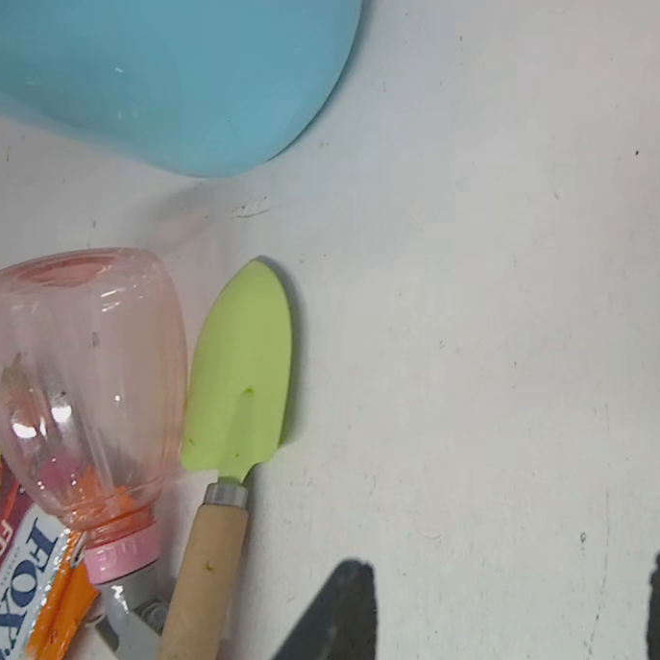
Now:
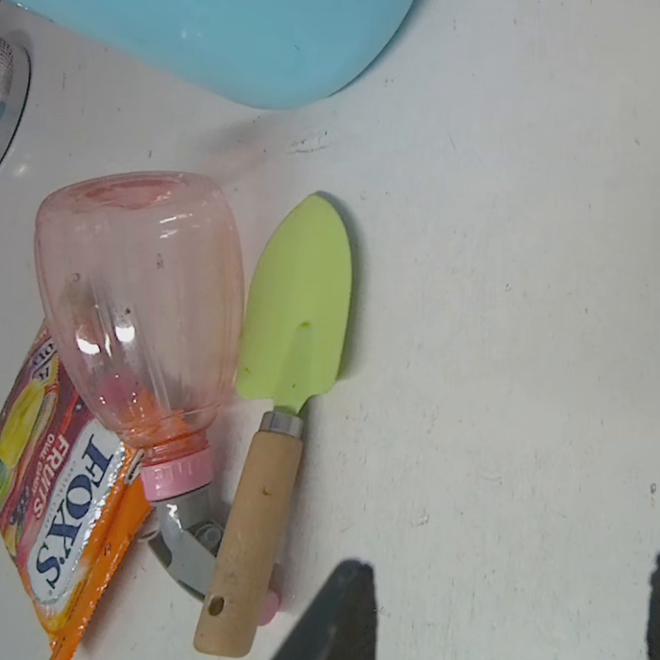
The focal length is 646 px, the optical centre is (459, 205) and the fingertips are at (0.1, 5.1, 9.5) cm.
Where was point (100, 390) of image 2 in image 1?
[39, 475]
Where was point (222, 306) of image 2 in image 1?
[164, 379]
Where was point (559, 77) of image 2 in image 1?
[482, 135]
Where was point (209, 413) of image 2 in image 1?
[155, 487]
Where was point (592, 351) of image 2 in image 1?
[521, 403]
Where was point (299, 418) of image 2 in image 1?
[244, 487]
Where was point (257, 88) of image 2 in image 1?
[194, 159]
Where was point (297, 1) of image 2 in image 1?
[225, 75]
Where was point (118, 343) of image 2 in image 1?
[55, 425]
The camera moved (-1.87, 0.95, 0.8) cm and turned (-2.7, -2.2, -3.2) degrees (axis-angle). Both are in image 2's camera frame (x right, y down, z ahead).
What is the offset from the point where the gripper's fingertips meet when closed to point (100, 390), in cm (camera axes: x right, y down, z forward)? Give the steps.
In image 1: (39, 475)
Lens distortion: small
Corrected for the turn = (39, 475) rotated by (2.7, 2.2, 3.2) degrees = (67, 412)
Shift in x = 67 - 100 = -33 px
Pixels from centre = 67 - 459 = -392 px
Depth = (focal length · move right - pixels from centre · move ahead) / shift = (646 · (-1.87) - (-392) · 0.8) / (-33) = (-1208.02 - (-313.6)) / (-33) = -894.42 / (-33) = 27.1 cm
Right of the camera ≈ -15.2 cm
Down from the camera ≈ 7.3 cm
Offset = (right, down, depth) - fingertips = (-15.2, 7.3, 27.1) - (0.1, 5.1, 9.5) = (-15.3, 2.2, 17.6) cm
If I closed now, would that point be between the fingertips? no
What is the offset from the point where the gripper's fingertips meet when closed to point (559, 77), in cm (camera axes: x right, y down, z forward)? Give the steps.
In image 1: (482, 135)
Lens distortion: small
Corrected for the turn = (482, 135) rotated by (2.7, 2.2, 3.2) degrees = (512, 106)
Shift in x = 512 - 559 = -47 px
Pixels from centre = 512 - 459 = 53 px
Depth = (focal length · move right - pixels from centre · move ahead) / shift = (646 · (-1.87) - 53 · 0.8) / (-47) = (-1208.02 - 42.4) / (-47) = -1250.42 / (-47) = 26.6 cm
Right of the camera ≈ 4.1 cm
Down from the camera ≈ -4.9 cm
Offset = (right, down, depth) - fingertips = (4.1, -4.9, 26.6) - (0.1, 5.1, 9.5) = (4.0, -10.0, 17.1) cm
If I closed now, would that point be between the fingertips? no
